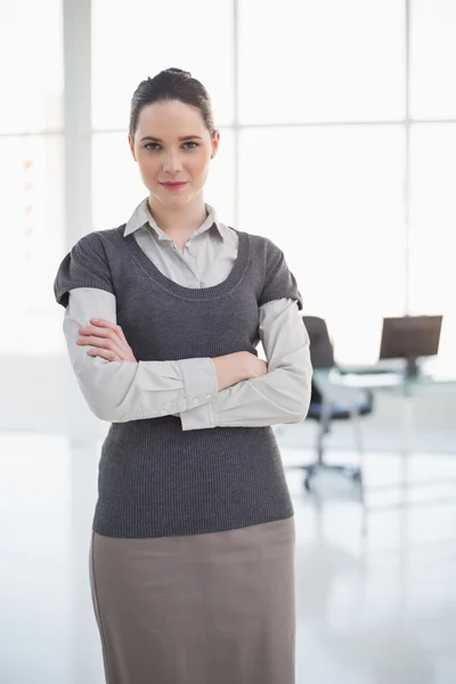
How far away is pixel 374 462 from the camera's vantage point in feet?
21.4

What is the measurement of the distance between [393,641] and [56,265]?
5474mm

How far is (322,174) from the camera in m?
7.39

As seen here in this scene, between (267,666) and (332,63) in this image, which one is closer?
(267,666)

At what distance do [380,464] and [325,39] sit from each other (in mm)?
3576

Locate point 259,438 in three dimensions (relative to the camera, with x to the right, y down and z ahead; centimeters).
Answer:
(7, 20, 176)

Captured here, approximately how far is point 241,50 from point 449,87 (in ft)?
5.87

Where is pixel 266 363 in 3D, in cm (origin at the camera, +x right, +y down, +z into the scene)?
(8, 5, 188)

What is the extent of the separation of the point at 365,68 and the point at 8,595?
209 inches

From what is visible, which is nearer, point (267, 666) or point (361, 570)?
point (267, 666)

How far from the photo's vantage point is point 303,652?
10.2ft

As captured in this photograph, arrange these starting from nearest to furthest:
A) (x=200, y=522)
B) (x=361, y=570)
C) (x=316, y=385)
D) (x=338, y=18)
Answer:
(x=200, y=522) → (x=361, y=570) → (x=316, y=385) → (x=338, y=18)

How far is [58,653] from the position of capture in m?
3.08

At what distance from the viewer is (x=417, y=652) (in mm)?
3070

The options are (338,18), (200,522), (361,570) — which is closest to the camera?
(200,522)

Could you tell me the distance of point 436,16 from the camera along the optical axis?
22.9ft

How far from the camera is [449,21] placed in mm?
6984

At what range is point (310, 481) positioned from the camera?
229 inches

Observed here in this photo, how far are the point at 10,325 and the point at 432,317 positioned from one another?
14.5 ft

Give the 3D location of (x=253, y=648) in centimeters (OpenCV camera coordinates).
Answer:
(5, 62, 170)

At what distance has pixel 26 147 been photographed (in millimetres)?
7785

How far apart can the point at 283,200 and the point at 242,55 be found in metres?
1.28
